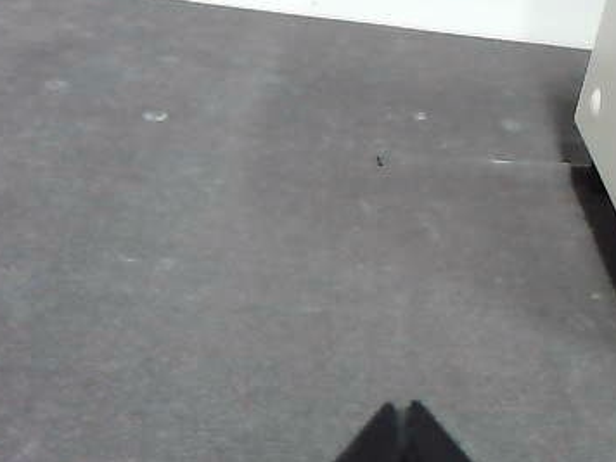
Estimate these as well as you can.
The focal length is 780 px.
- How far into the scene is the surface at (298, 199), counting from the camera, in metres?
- The camera is 0.436 m from the surface at (298, 199).
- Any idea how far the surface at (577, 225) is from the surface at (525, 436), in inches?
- 6.9 in or so.
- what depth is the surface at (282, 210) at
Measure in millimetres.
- About 425 mm from the camera.
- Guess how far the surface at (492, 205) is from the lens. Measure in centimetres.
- I'd say 44.4 cm.
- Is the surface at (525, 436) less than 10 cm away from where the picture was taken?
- no
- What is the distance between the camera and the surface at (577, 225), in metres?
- 0.430 m or so.
